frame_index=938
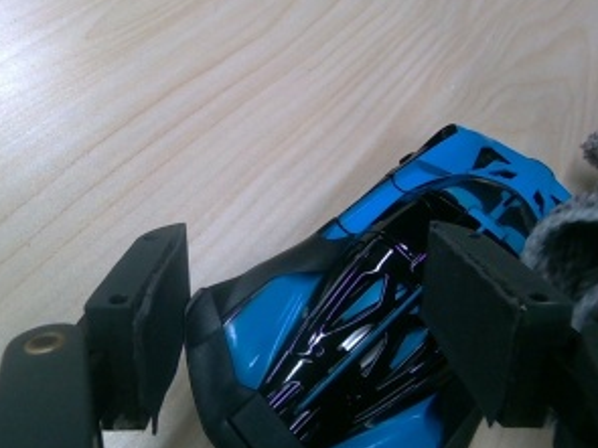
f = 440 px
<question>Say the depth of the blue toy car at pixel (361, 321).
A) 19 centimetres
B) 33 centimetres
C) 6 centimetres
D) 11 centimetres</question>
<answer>D) 11 centimetres</answer>
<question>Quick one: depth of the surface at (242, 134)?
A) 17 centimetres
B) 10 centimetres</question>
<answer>A) 17 centimetres</answer>
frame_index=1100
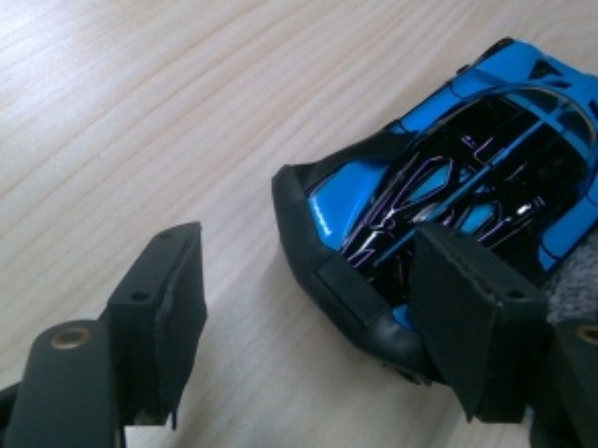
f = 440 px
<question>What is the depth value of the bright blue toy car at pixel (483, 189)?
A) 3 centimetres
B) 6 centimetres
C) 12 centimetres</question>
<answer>C) 12 centimetres</answer>
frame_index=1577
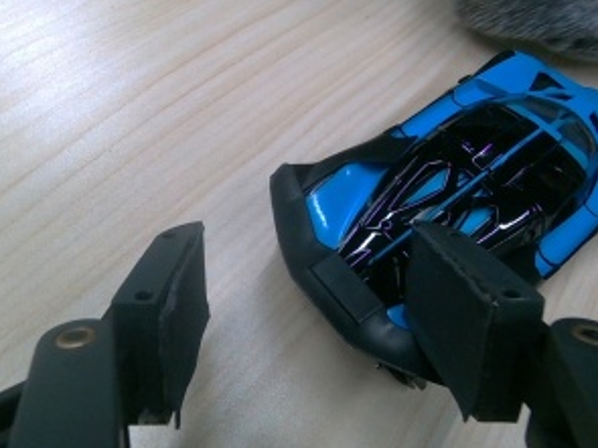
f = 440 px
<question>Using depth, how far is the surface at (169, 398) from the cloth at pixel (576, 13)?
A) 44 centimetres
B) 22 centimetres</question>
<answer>B) 22 centimetres</answer>
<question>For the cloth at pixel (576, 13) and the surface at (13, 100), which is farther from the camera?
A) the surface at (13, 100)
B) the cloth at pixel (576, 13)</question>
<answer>B) the cloth at pixel (576, 13)</answer>
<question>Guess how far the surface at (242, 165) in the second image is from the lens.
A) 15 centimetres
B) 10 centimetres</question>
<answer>A) 15 centimetres</answer>
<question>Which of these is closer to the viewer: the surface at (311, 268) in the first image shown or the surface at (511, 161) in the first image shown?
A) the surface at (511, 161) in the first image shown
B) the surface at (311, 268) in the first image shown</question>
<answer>B) the surface at (311, 268) in the first image shown</answer>
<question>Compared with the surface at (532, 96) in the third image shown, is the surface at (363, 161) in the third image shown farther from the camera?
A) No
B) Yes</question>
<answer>A) No</answer>
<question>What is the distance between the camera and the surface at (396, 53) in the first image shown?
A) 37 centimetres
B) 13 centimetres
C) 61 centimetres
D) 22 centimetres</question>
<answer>D) 22 centimetres</answer>
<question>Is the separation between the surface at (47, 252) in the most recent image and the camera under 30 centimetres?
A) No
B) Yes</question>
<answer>B) Yes</answer>
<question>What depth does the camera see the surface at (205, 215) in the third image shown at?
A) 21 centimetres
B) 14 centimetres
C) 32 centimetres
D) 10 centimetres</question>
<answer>B) 14 centimetres</answer>
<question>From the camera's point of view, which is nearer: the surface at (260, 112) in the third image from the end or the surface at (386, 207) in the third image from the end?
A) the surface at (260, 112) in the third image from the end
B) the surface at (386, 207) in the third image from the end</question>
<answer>B) the surface at (386, 207) in the third image from the end</answer>
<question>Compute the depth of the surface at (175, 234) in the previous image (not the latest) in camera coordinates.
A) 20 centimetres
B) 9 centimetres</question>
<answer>B) 9 centimetres</answer>
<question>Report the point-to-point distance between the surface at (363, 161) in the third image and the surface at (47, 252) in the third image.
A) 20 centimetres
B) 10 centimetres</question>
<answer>B) 10 centimetres</answer>
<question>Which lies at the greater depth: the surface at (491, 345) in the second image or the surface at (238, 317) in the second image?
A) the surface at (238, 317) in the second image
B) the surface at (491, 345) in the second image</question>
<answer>A) the surface at (238, 317) in the second image</answer>
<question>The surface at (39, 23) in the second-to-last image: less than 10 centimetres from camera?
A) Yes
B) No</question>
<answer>B) No</answer>
